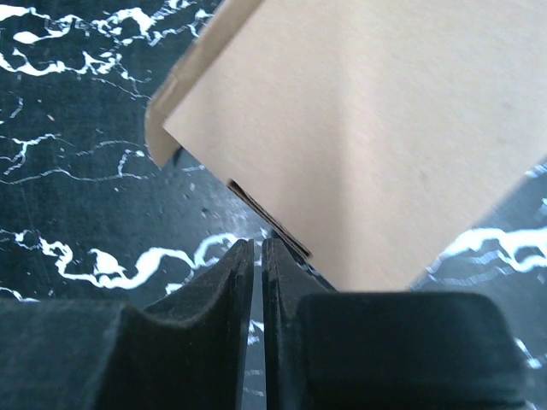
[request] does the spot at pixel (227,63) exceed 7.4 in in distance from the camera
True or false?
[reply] false
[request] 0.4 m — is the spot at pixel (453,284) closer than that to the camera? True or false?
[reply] true
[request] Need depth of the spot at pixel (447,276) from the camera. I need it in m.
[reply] 0.174 m.
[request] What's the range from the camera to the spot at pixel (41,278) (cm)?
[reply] 20.8 cm, roughly.
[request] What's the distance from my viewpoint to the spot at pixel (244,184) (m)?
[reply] About 0.148 m.
